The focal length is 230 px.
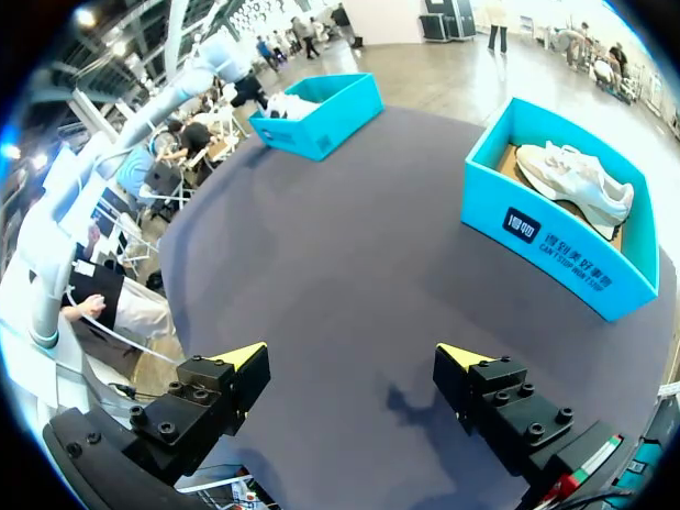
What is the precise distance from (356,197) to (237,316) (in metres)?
0.37

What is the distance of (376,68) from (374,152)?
146.77 inches

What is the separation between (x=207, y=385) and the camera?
6.3 cm

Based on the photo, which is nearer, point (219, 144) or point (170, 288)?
point (170, 288)

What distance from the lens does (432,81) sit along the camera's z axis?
2172 millimetres

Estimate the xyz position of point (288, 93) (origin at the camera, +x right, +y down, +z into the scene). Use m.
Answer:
(-0.212, -0.637, 0.739)

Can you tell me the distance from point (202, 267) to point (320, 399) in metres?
0.50

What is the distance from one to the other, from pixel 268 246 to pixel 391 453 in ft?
1.58

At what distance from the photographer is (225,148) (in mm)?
2029

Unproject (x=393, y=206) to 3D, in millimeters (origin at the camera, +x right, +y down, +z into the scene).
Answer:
(106, -98, 446)

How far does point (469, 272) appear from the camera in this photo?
33.0 cm

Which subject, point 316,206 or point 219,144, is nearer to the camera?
point 316,206

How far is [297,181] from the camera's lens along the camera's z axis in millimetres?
600

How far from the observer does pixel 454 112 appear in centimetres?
173.3

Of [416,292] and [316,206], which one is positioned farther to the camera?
[316,206]

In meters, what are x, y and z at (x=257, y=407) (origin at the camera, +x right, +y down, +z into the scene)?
(-0.160, 0.283, 0.347)

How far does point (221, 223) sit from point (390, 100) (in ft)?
7.92

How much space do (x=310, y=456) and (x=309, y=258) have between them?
37.5cm

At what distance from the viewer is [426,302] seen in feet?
1.10

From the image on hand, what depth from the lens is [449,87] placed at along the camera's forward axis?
200.3 centimetres

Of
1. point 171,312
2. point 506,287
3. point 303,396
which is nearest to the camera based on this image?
point 506,287

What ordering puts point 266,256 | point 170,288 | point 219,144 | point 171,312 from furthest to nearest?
point 219,144
point 170,288
point 171,312
point 266,256

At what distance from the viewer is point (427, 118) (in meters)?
0.55
